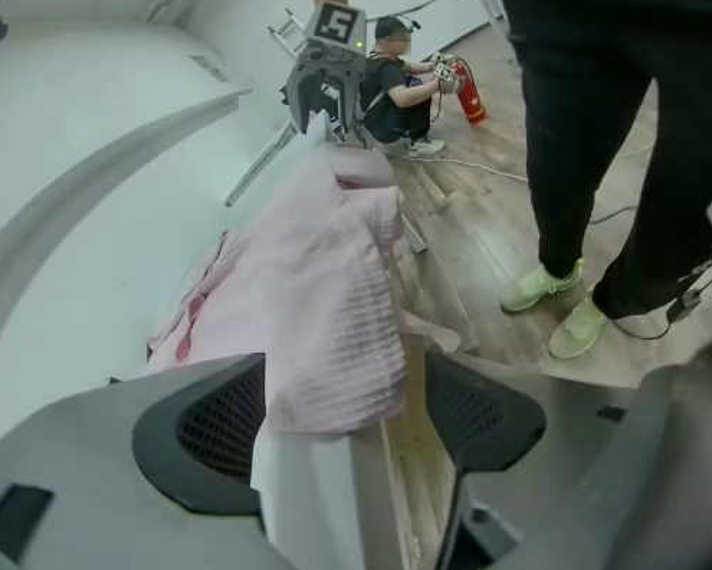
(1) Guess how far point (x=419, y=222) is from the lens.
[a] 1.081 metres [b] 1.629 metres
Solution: [a] 1.081 metres
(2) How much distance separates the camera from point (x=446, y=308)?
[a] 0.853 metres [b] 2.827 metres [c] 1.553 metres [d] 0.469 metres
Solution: [a] 0.853 metres
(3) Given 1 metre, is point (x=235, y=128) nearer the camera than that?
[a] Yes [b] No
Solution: [b] No
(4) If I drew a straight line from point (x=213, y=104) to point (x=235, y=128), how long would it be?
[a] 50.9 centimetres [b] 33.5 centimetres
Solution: [b] 33.5 centimetres
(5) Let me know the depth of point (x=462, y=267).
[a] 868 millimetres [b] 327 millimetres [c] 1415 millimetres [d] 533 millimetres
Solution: [a] 868 millimetres
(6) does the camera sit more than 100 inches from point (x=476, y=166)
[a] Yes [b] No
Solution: [b] No
